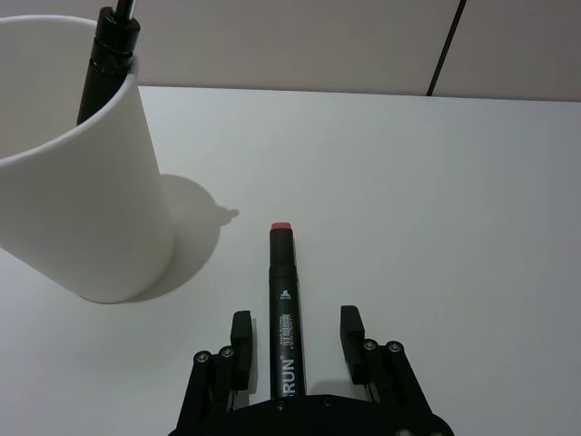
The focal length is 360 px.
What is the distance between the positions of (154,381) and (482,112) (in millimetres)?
298

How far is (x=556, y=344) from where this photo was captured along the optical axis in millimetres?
186

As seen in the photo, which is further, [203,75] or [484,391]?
[203,75]

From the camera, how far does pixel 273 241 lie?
0.200 meters

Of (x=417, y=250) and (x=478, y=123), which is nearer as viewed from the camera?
(x=417, y=250)

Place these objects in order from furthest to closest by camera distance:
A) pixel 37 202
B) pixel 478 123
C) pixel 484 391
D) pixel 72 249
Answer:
1. pixel 478 123
2. pixel 484 391
3. pixel 72 249
4. pixel 37 202

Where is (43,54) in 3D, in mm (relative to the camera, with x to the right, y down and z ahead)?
(-99, -66, 143)

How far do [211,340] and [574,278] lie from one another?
21.1cm

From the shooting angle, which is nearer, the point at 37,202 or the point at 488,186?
the point at 37,202

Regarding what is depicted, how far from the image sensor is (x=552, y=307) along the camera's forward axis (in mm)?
198

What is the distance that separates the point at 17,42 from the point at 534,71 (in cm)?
32.6

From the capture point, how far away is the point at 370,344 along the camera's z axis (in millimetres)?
150

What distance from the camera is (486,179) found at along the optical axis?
9.83 inches

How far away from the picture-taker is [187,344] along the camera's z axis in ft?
0.599

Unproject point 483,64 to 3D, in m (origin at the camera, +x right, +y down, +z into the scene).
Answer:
(0.149, -0.118, 0.270)

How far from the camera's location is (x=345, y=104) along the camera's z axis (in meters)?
0.284

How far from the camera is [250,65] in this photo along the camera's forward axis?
283 mm

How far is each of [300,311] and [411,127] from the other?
6.64 inches

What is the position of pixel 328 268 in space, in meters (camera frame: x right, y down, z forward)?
(0.023, 0.029, 0.209)

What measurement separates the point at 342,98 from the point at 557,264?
0.615 ft

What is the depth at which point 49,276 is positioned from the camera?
15.9 centimetres

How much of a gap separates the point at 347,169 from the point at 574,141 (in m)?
0.181

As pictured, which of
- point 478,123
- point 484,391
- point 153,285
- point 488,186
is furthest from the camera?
point 478,123
